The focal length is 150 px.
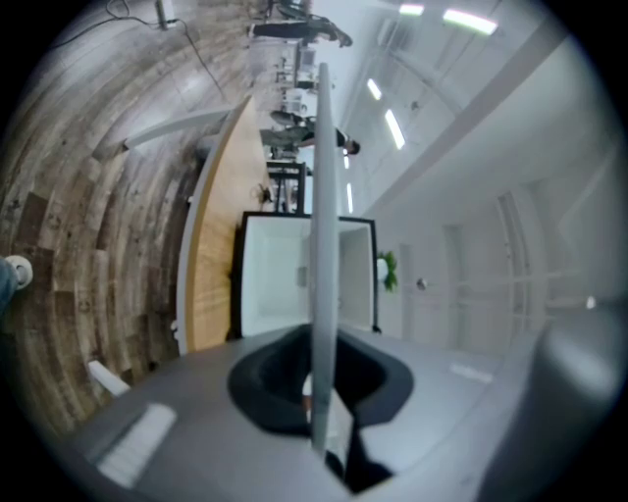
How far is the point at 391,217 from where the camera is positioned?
2.04 m

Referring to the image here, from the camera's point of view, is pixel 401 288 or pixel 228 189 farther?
pixel 401 288

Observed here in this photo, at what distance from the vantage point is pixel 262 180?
733 mm

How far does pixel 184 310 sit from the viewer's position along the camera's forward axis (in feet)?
0.74

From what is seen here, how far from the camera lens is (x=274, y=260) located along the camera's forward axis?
627 millimetres

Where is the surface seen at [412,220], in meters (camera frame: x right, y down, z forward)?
(1.550, -0.476, 2.088)

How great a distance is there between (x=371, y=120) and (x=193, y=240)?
4918 mm

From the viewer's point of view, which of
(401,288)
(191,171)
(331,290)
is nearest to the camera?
(331,290)

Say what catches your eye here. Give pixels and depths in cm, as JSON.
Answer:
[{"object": "shelf", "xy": [277, 275], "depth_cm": 61.9}]

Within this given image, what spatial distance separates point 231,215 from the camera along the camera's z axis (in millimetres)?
409

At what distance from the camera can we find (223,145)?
311 mm

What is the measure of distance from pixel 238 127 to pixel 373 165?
156.13 inches

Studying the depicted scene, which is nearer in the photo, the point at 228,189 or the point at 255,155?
the point at 228,189

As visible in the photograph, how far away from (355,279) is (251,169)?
24.37 inches

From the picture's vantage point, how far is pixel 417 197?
1.53 meters

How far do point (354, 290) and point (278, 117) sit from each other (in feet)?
6.92

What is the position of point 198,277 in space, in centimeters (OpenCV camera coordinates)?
(-24.0, 5.8, 25.7)

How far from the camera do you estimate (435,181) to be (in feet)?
3.99
